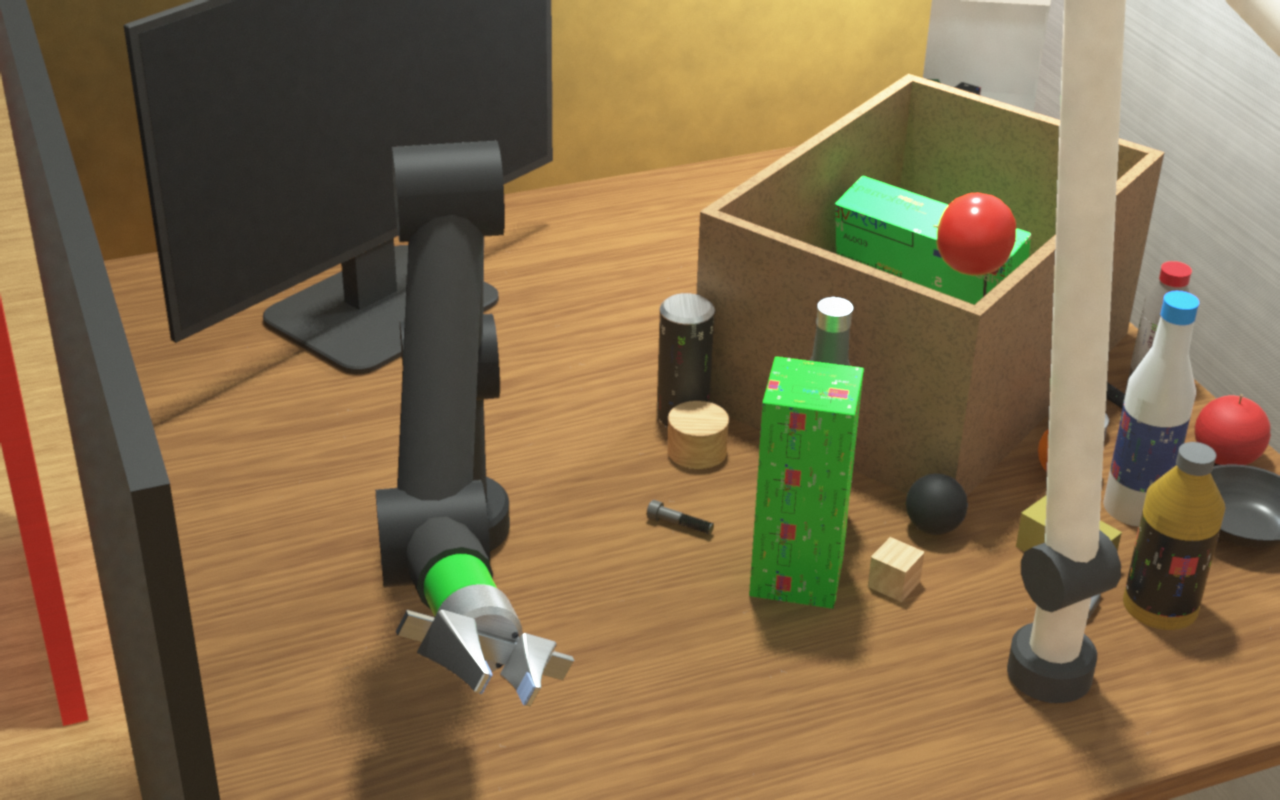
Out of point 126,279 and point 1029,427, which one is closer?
point 1029,427

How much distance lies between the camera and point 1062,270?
134.9 centimetres

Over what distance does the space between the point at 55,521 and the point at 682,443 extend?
5.261 ft

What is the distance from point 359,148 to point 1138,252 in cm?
81.9

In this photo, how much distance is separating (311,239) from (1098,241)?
2.820 feet

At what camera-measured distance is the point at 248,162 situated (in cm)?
175.9

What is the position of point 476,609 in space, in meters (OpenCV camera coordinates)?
(-0.111, 0.142, 1.238)

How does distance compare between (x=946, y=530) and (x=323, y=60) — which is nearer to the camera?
(x=946, y=530)

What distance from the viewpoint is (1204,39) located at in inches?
83.25

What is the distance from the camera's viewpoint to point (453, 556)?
1.304 meters

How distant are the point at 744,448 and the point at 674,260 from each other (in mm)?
369

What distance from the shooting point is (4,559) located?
2.917 meters

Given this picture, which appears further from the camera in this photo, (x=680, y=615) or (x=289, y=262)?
(x=289, y=262)

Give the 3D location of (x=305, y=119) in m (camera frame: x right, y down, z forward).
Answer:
(-0.329, -0.276, 1.793)

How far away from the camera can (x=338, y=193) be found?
186.8cm

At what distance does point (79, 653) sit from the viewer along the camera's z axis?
2741 millimetres

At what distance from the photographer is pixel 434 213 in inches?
53.90
